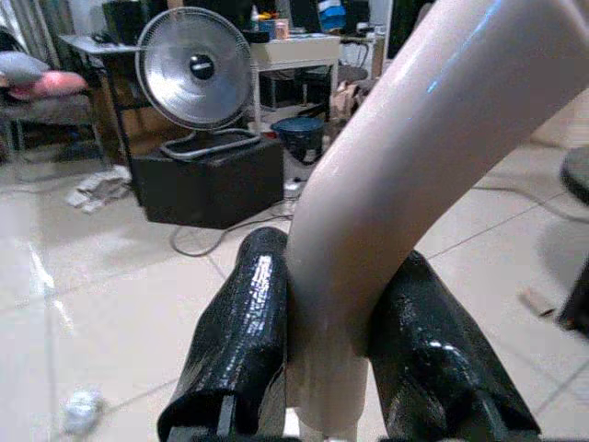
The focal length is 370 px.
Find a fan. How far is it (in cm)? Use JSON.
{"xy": [193, 60], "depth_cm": 133.6}
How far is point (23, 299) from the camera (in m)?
1.174
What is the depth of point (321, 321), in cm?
7.3
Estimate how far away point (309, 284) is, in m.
0.070
